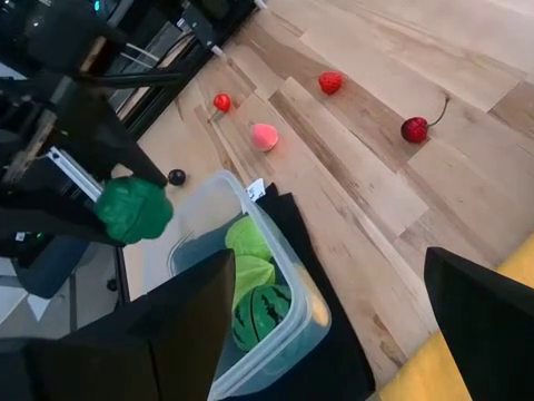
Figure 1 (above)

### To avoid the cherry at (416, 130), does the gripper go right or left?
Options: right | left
left

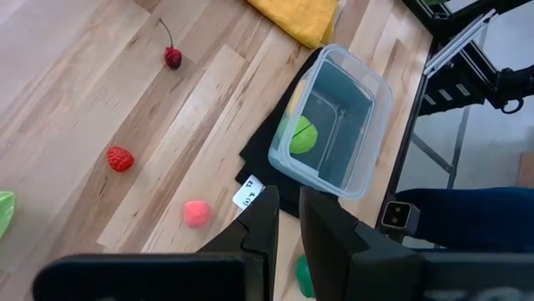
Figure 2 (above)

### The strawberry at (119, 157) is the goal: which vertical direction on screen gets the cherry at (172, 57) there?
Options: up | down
down

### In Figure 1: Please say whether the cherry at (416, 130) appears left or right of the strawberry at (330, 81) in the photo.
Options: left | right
right

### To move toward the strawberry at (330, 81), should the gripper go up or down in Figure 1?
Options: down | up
up

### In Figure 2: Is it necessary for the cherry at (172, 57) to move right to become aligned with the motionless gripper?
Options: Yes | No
Yes

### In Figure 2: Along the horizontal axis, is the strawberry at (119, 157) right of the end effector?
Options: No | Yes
No

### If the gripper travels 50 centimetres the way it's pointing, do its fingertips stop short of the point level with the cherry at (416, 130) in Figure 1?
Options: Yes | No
No

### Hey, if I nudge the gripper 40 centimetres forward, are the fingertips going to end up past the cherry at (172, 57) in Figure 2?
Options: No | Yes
Yes

